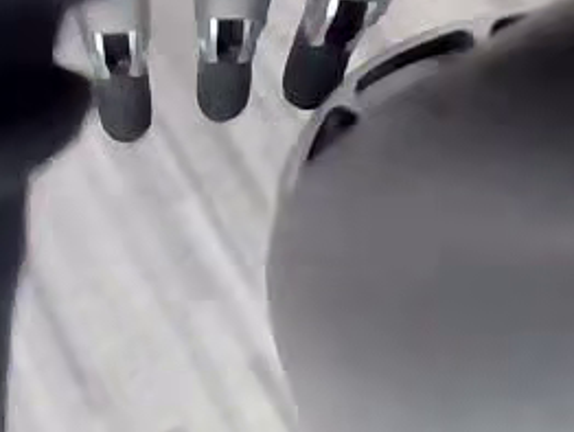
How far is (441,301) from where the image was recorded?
101mm

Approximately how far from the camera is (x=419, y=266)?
4.16 inches

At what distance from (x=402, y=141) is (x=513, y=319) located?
4.0cm

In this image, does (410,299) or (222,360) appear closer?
(410,299)

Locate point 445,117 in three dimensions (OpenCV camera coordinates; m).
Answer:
(0.024, -0.015, 0.114)

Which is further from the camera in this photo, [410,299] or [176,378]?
[176,378]

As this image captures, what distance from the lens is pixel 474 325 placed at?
0.316 ft

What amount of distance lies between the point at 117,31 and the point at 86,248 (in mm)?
662

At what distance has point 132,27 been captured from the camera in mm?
138

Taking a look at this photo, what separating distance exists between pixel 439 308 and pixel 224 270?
637 millimetres

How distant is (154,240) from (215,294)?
0.10 m

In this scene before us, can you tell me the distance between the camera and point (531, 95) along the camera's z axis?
0.10 meters

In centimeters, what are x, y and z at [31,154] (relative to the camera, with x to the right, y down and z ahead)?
(-2.3, -0.6, 5.7)

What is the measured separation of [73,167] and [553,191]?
0.74 metres

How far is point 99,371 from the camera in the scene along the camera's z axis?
743 mm

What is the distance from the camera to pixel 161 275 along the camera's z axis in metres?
0.74

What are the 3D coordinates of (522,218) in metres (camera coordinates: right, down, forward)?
(0.030, 0.001, 0.096)

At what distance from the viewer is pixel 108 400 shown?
737 millimetres

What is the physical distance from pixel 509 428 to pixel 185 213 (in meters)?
0.67

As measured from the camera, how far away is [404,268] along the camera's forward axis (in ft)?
0.35
